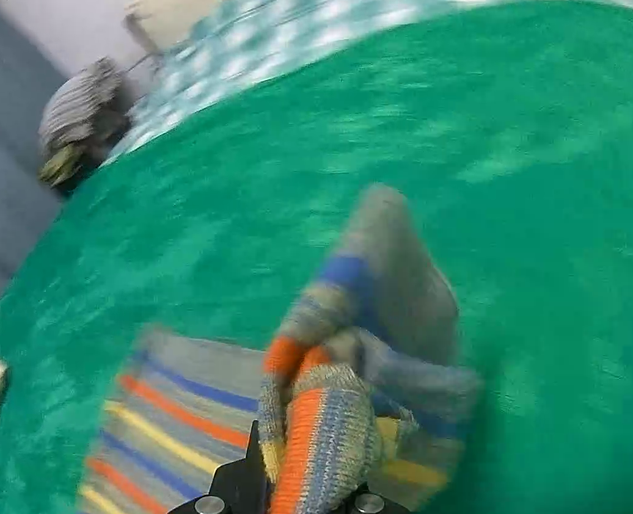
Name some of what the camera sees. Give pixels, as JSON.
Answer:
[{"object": "checked sheet", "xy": [341, 2]}, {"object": "garment", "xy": [322, 441]}]

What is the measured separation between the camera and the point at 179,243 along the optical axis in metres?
0.448

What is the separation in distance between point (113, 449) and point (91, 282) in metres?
0.354

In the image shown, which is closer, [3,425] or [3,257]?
[3,425]

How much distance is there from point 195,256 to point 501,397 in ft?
1.113

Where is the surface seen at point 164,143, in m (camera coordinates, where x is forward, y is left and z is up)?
(0.860, 0.364, 0.297)

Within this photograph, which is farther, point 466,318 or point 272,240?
point 272,240

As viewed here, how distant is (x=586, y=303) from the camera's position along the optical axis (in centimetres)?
17.6

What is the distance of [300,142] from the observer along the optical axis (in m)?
0.469

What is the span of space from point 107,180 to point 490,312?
42.07 inches

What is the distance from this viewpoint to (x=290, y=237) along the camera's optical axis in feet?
1.127

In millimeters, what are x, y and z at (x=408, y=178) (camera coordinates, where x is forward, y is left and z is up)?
(321, -80, 71)

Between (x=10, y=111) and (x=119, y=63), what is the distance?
0.713 metres

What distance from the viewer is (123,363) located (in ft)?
1.151

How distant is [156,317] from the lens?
1.214 ft

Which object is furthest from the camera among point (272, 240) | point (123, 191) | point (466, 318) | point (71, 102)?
point (71, 102)

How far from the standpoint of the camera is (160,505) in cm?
22.0

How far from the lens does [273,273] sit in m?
0.321
